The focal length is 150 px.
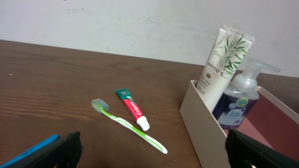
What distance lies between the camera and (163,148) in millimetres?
270

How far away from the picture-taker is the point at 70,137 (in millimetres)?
84

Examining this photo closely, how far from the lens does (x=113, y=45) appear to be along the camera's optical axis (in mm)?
575

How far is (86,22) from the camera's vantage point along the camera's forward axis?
523mm

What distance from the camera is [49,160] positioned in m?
0.067

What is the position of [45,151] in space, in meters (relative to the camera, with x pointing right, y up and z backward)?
(-0.046, -0.030, -0.066)

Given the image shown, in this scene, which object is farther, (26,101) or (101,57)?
(101,57)

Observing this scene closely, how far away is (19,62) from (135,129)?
1.319ft

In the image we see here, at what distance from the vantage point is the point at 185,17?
542mm

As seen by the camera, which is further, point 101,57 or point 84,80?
point 101,57

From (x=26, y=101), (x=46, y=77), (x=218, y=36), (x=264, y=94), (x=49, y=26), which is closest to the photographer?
(x=218, y=36)

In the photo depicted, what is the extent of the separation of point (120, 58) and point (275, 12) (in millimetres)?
598

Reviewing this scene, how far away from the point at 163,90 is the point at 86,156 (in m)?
0.263

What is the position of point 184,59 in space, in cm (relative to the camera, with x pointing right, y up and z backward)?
(14.3, 10.2, -63.5)

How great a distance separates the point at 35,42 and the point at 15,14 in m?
0.095

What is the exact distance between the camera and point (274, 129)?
0.325 meters

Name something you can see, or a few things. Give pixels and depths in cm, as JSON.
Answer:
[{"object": "plain white wall", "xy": [117, 23], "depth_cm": 53.3}]

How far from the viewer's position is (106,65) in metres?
0.506
